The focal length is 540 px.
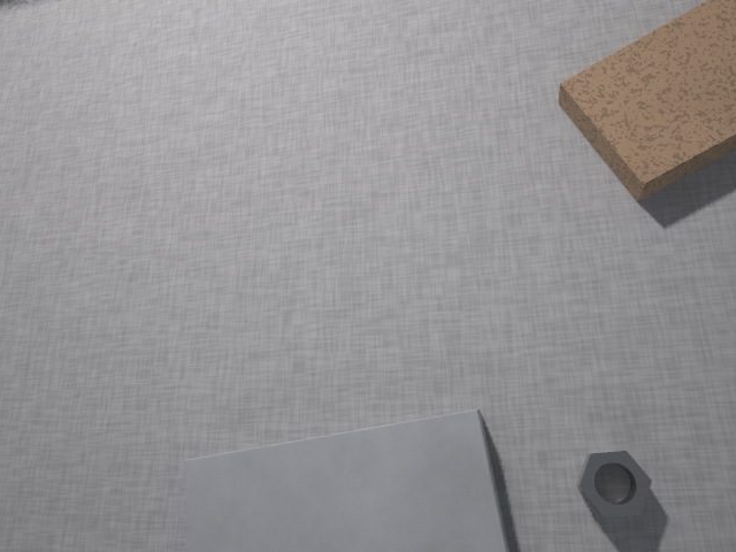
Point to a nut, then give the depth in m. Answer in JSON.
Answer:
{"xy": [635, 478], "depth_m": 0.283}

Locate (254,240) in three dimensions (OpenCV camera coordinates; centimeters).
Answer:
(-8.7, -2.7, 41.4)

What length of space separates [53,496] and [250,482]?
168 millimetres

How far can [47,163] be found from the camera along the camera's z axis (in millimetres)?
501

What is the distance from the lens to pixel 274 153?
0.436 metres

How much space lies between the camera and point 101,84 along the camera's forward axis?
0.516 metres

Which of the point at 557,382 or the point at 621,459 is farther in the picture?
the point at 557,382

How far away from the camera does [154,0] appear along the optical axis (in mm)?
535

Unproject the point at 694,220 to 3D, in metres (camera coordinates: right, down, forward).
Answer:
(0.205, -0.035, 0.333)

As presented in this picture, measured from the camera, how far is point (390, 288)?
373 millimetres

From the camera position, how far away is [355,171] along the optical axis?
0.410 m

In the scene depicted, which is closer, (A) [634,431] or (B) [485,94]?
(A) [634,431]

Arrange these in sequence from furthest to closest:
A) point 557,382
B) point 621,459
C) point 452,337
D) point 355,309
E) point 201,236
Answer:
1. point 201,236
2. point 355,309
3. point 452,337
4. point 557,382
5. point 621,459

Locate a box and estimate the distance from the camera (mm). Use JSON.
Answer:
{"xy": [706, 86], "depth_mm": 334}

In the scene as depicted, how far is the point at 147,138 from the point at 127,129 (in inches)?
1.06

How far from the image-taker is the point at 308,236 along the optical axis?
0.403m

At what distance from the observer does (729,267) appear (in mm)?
319

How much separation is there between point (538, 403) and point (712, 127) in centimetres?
20.0

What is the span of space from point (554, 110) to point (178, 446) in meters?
0.356
